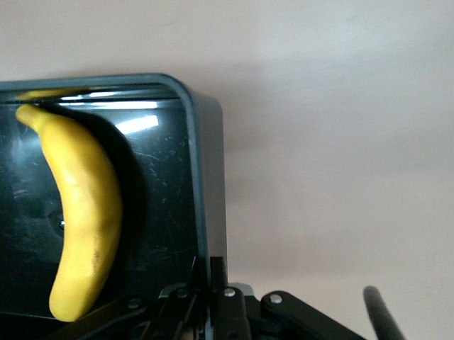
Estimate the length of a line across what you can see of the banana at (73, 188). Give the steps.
True size ≈ 13.9 cm
Opposite edges: (61, 115), (94, 302)
Apparent size = √((94 − 61)² + (302 − 115)²) = 190 px
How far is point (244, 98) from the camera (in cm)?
28.6
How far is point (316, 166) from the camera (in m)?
0.30
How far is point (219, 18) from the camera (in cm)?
26.3
